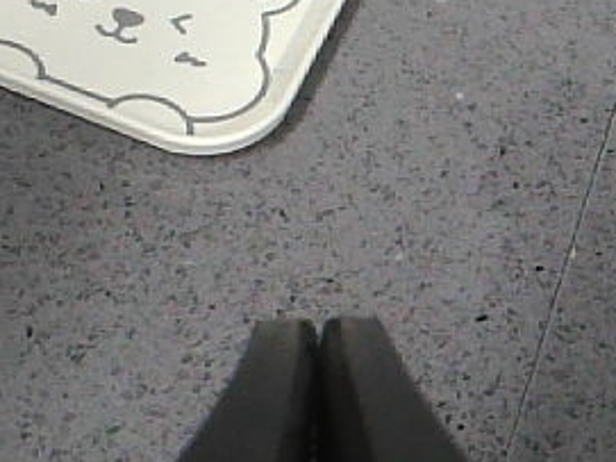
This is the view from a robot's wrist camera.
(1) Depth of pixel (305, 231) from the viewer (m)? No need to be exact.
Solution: 0.37 m
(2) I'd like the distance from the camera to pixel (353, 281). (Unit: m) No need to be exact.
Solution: 0.36 m
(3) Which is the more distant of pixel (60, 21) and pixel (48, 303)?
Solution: Pixel (60, 21)
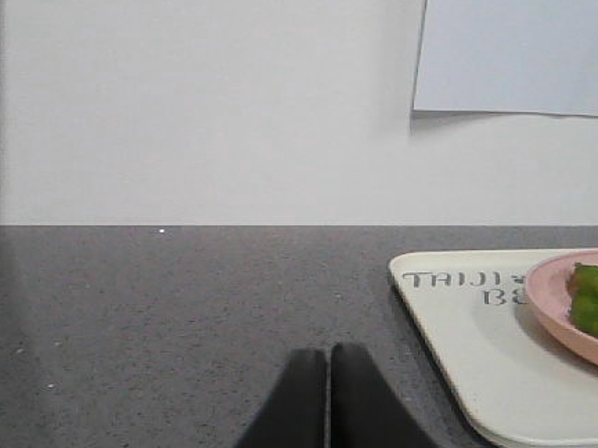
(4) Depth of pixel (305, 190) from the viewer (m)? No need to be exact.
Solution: 0.68 m
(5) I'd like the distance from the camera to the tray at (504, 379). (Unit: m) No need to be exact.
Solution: 0.39 m
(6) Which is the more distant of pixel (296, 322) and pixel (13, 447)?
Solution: Pixel (296, 322)
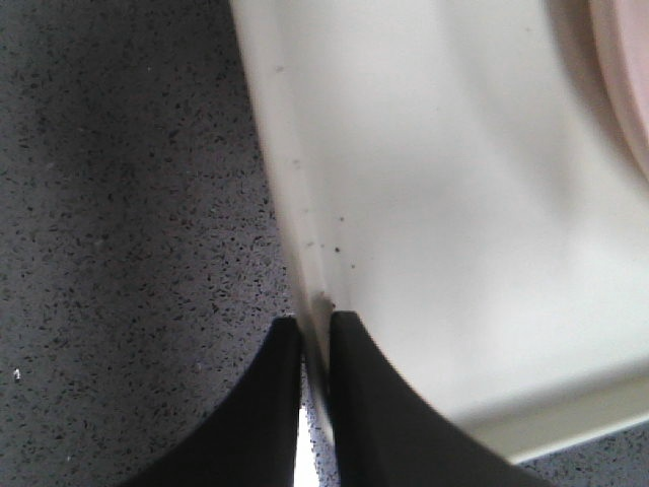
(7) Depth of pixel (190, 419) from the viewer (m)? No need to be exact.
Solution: 0.23 m
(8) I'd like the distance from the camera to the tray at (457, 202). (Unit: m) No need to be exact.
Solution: 0.13 m
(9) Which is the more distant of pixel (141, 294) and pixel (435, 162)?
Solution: Pixel (141, 294)
